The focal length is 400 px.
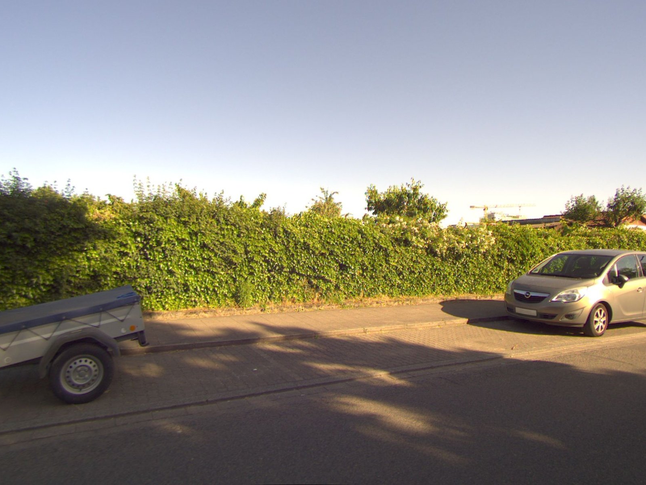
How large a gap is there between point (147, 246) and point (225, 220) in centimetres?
165

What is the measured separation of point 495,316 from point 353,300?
292 centimetres

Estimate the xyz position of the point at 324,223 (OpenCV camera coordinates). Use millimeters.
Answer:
(10, -426, 9475)

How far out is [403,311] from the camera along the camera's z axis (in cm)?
778

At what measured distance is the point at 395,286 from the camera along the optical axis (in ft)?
34.1

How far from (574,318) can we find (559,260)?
7.74ft

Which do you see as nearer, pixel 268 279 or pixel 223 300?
pixel 223 300

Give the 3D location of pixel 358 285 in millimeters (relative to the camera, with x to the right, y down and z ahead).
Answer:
(855, 1020, 9836)

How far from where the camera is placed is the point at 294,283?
9040 mm

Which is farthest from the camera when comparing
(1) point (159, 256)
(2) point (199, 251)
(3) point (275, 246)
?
(3) point (275, 246)

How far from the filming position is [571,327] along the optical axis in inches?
303

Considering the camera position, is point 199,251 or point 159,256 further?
point 199,251

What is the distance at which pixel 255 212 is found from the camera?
875 centimetres

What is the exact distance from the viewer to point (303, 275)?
9268 mm

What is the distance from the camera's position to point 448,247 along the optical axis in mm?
11584

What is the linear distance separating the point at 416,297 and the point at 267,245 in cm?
383

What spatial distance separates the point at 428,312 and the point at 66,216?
7.02 meters

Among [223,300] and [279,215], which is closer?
[223,300]

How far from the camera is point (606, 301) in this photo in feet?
26.1

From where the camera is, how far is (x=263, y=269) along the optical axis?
8.77m

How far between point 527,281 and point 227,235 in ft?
20.0

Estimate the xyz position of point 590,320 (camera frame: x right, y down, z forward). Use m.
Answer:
(4.98, 1.40, 7.69)

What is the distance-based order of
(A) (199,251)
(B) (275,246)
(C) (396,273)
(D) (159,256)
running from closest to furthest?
(D) (159,256) < (A) (199,251) < (B) (275,246) < (C) (396,273)
